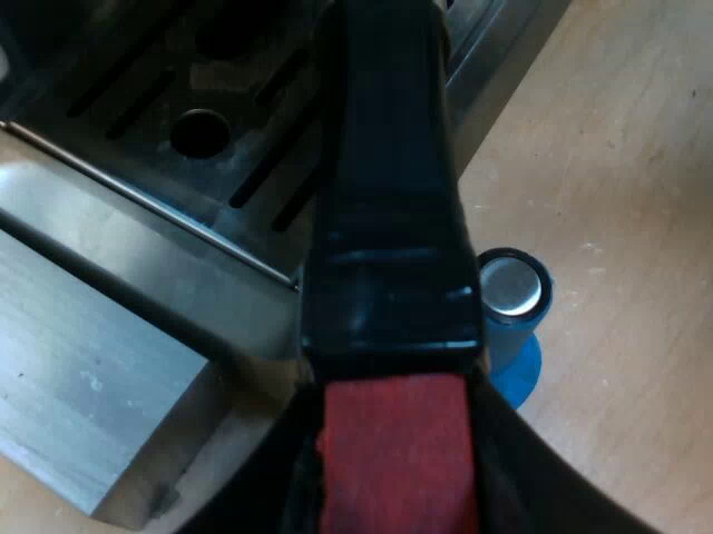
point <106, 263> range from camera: 20cm
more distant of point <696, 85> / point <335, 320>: point <696, 85>
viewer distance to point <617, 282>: 27cm
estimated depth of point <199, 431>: 22cm
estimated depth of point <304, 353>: 9cm
